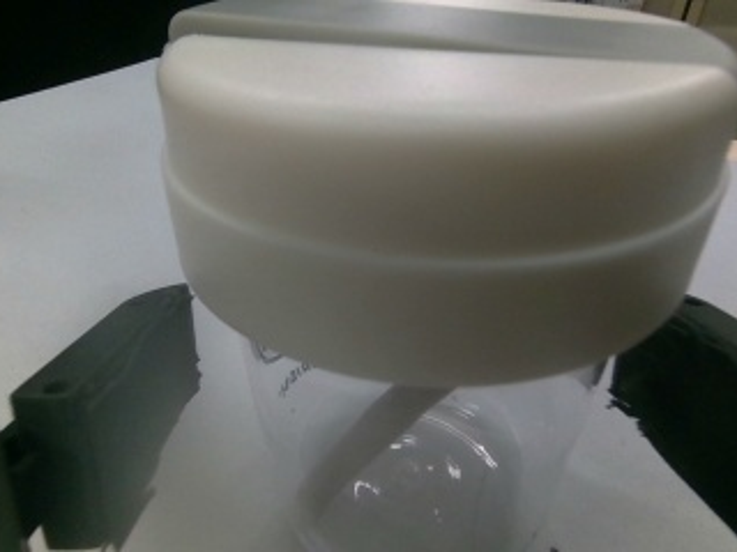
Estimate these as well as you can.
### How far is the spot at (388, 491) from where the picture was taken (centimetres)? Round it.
13

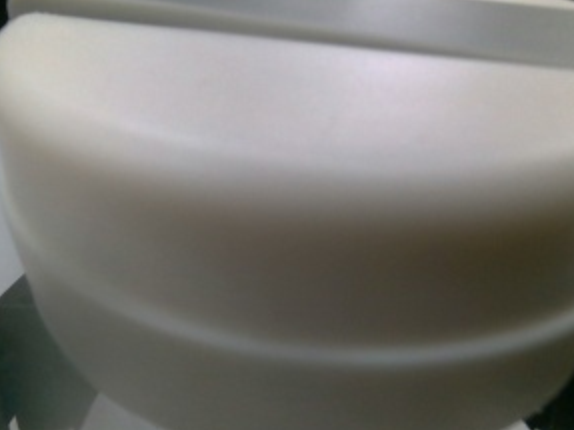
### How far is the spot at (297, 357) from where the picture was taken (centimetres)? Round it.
6

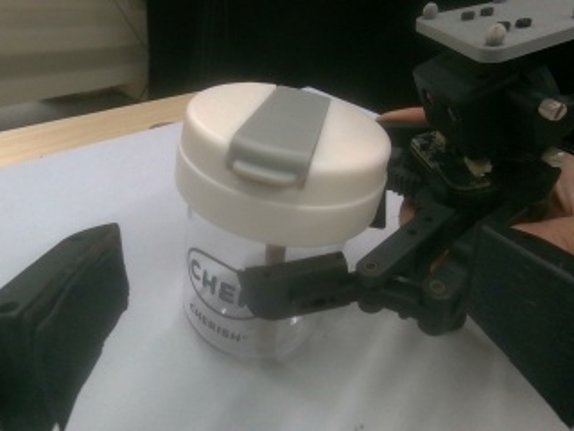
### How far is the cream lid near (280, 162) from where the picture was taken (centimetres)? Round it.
12

